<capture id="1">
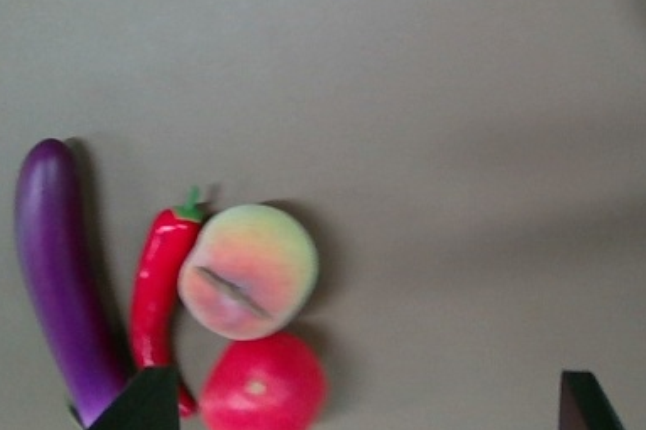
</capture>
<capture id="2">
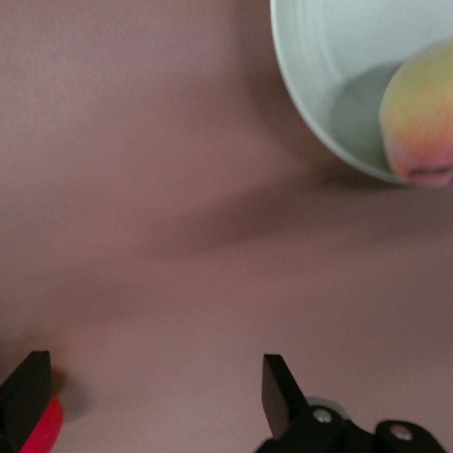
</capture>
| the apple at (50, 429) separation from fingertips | 9.0 inches |
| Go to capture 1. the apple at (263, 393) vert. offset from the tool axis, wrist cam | 4.6 inches down |
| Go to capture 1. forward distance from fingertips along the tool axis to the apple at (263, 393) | 8.6 inches |
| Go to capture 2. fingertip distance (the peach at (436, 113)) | 7.5 inches |
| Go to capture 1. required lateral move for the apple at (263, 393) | left |
